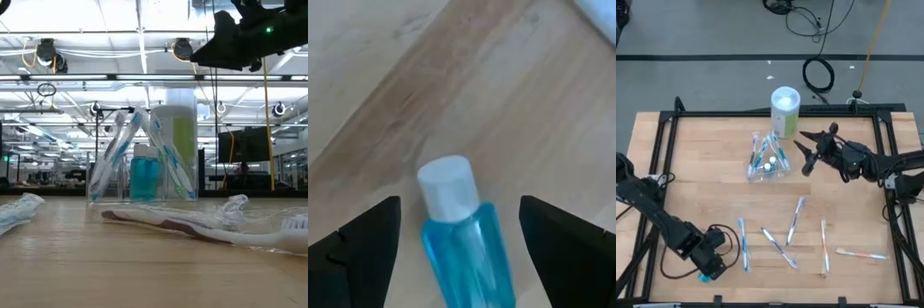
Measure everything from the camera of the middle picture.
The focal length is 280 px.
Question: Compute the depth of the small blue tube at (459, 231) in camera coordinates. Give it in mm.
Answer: 126 millimetres

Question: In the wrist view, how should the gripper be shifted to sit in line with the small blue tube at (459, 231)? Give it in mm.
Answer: 2 millimetres right and 19 millimetres down

